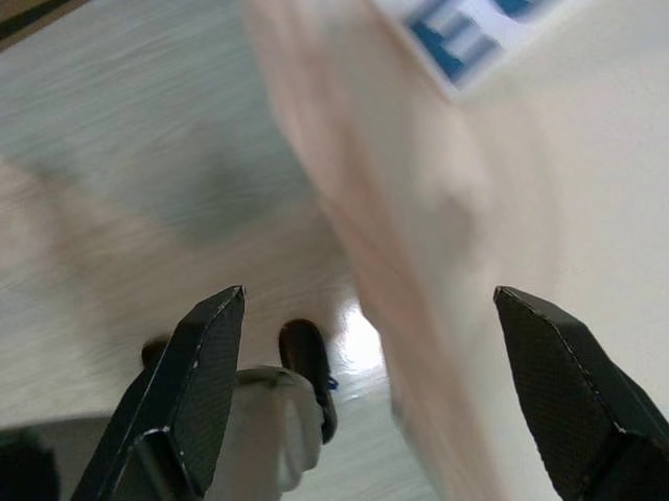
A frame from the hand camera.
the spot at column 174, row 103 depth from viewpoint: 65.7 cm.
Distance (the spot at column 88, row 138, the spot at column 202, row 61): 21.9 cm.
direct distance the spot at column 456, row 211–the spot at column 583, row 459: 11.0 cm.
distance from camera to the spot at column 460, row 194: 17.2 cm.
